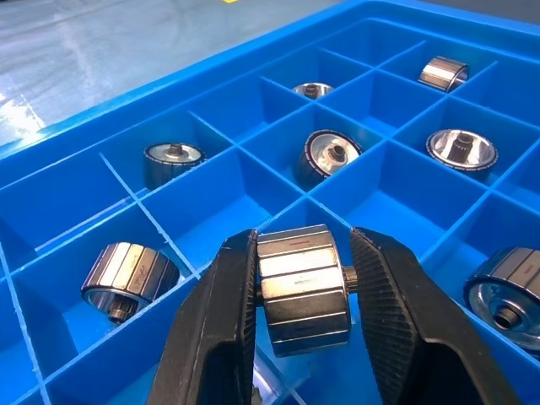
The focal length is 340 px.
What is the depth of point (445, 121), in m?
0.185
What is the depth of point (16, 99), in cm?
32.4
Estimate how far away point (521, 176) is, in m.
0.167
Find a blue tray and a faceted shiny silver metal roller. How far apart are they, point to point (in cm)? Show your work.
Blue tray: pixel (73, 194), depth ≈ 16.7 cm
Faceted shiny silver metal roller: pixel (302, 280), depth ≈ 8.7 cm
Difference across the image ≈ 10.9 cm
Depth difference = 16.7 − 8.7 = 8.0 cm
Distance = √(difference across the image² + depth difference²) = √(10.9² + 8.0²) = 13.5 cm
